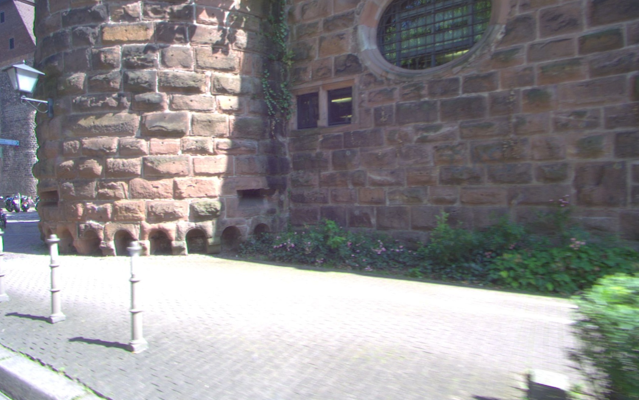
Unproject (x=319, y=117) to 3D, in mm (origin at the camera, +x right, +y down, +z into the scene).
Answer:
(5, -1821, 8365)

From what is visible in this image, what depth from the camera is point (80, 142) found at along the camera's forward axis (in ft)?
24.5

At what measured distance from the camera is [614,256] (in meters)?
4.87

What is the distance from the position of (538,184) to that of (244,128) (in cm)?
570

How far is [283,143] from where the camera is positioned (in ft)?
28.1

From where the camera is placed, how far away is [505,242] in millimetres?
5552

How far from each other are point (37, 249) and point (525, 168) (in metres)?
10.2

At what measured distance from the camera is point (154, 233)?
7.63m

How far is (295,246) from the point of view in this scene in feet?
23.9

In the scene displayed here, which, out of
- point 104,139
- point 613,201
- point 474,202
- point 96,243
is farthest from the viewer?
point 96,243

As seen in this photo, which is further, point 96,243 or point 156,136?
point 96,243

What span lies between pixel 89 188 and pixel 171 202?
5.62 feet

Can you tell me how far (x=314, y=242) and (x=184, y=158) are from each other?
10.3 ft

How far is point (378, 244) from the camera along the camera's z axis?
7.16m

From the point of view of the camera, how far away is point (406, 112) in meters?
7.14

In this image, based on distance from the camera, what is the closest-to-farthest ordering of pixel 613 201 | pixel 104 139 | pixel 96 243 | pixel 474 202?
pixel 613 201 → pixel 474 202 → pixel 104 139 → pixel 96 243

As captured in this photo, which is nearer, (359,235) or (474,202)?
(474,202)

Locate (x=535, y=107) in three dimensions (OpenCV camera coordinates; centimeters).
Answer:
(358, -148, 605)

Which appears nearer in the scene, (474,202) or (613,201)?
(613,201)

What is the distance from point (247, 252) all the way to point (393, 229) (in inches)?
125

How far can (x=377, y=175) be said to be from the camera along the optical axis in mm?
7548

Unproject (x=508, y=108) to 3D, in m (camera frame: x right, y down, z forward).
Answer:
(3.24, -1.50, 6.26)

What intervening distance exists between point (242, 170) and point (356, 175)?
2.47 m
